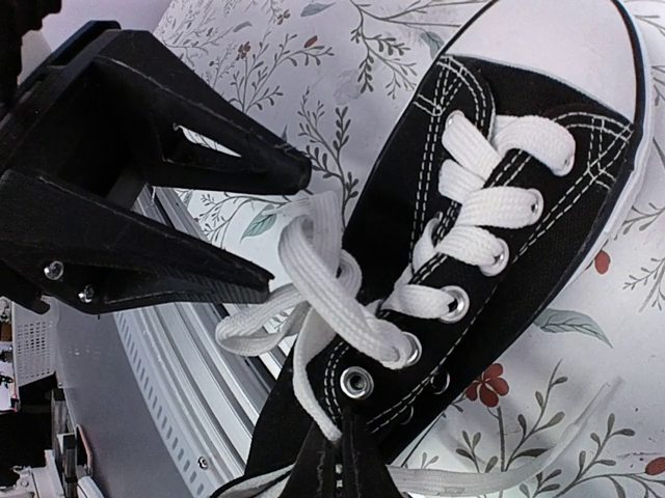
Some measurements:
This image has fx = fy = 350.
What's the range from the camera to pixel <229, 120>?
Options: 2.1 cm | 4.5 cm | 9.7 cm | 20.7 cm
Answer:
9.7 cm
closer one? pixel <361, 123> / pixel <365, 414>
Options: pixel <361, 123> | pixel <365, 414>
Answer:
pixel <365, 414>
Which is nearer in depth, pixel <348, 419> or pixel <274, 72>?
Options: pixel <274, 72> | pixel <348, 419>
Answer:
pixel <348, 419>
